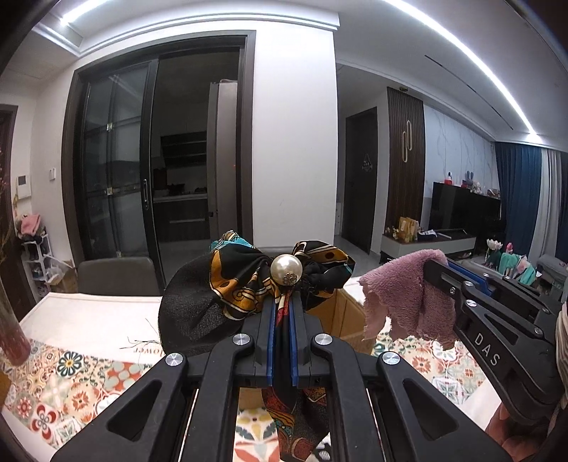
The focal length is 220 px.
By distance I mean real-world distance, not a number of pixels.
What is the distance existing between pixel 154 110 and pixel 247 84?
2614 mm

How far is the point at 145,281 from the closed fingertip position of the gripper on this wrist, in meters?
0.69

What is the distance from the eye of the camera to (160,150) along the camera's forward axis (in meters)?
2.92

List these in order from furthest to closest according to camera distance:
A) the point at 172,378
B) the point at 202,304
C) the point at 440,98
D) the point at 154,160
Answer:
1. the point at 154,160
2. the point at 440,98
3. the point at 202,304
4. the point at 172,378

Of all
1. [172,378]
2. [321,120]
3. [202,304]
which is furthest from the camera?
[321,120]

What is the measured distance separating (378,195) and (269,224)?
189.1 centimetres

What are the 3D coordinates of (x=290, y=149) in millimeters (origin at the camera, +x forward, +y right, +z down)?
(1341, 61, -602)

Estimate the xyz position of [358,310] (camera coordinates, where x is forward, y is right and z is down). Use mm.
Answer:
(360, 136, 122)

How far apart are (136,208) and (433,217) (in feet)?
11.41

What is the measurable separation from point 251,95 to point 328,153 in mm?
653

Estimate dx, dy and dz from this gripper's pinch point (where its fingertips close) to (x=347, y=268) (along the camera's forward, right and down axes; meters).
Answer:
(0.016, 0.046, -0.016)

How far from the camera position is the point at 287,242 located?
5.037ft

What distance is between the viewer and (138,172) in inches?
49.68

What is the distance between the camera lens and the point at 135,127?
1146 millimetres

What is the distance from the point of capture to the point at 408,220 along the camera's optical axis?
2.30 metres

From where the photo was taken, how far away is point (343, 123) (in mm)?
3270

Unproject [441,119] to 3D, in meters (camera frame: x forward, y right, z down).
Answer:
(2.270, 2.434, -1.865)

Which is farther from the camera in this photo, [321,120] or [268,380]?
[321,120]

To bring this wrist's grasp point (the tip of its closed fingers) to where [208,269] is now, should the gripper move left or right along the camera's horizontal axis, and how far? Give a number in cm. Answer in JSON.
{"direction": "left", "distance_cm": 3.8}

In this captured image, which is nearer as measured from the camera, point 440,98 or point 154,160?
point 440,98

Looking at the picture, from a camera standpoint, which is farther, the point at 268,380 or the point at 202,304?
the point at 202,304

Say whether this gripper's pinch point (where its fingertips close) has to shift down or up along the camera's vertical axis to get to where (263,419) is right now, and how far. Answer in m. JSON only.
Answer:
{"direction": "down", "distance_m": 0.262}

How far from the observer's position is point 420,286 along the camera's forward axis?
13.9 centimetres

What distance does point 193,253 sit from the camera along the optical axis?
2914mm

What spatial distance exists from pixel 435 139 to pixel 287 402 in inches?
139.96

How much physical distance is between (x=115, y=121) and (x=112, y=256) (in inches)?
41.98

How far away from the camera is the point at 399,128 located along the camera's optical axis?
2.17 metres
